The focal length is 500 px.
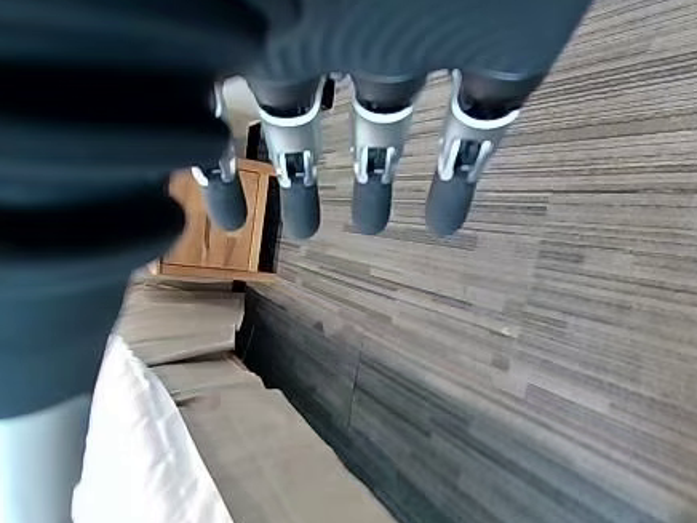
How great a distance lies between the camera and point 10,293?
0.057m

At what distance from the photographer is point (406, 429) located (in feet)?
3.342

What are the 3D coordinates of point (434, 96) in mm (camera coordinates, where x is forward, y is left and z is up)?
(1061, -165, 322)

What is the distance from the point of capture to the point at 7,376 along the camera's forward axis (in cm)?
6.2

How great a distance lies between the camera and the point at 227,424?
2.599ft

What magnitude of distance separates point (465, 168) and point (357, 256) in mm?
1097

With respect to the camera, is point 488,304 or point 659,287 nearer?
point 659,287

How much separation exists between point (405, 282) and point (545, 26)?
0.998 metres

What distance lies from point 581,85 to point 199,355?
869 millimetres

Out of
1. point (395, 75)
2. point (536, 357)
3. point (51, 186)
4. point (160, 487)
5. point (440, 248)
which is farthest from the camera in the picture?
point (440, 248)

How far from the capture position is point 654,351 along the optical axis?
0.654m

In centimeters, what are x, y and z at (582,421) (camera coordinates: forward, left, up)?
(71.6, -32.1, -22.2)

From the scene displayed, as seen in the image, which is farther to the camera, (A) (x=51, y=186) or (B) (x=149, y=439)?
(B) (x=149, y=439)

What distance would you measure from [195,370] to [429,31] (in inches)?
41.23

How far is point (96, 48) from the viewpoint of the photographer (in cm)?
5.2

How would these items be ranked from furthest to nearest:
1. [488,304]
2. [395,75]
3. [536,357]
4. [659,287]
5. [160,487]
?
[488,304] > [536,357] > [659,287] > [160,487] > [395,75]

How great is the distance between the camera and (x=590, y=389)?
0.713 metres

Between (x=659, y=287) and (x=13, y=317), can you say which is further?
(x=659, y=287)

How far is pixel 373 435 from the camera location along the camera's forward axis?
3.641ft

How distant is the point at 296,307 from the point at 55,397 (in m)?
1.445

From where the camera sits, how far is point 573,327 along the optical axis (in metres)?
0.746

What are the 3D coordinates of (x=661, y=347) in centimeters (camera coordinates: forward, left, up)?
(64.9, -37.7, -10.7)

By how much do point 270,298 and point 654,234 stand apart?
1198mm
